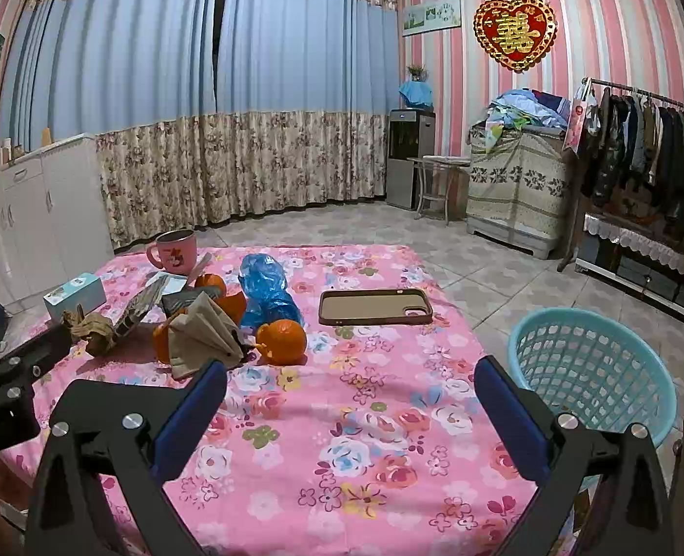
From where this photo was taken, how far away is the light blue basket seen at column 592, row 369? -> 318 mm
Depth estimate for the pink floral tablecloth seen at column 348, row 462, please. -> 200 mm
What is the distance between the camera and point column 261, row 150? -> 2374 mm
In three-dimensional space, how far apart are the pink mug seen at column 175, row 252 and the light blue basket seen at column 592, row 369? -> 705 mm
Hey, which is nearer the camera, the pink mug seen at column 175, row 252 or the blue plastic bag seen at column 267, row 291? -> The blue plastic bag
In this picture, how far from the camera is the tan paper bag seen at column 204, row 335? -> 279 mm
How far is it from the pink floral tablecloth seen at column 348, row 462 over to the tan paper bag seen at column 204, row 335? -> 183 mm
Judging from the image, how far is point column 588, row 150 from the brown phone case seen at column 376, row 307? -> 2132 mm
